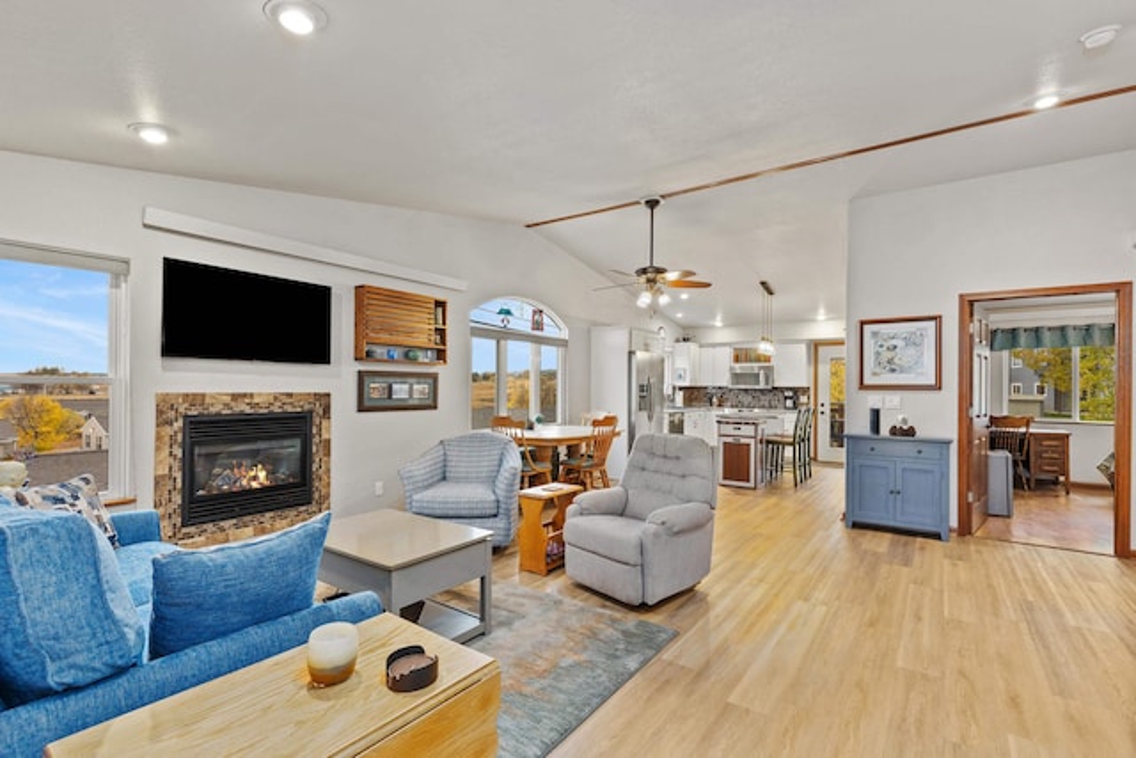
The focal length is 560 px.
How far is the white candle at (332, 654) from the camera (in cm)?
132.1
